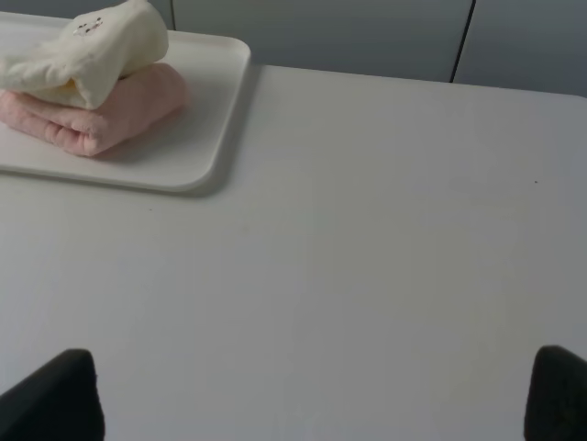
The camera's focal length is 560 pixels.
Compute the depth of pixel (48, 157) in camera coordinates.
53.6 centimeters.
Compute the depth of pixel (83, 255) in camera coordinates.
46.1 centimeters.
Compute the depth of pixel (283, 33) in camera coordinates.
75.1 centimeters.
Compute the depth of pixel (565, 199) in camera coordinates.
53.9 centimeters.
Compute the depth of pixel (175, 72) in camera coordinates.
59.4 centimeters.
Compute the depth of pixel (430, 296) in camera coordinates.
45.5 centimeters.
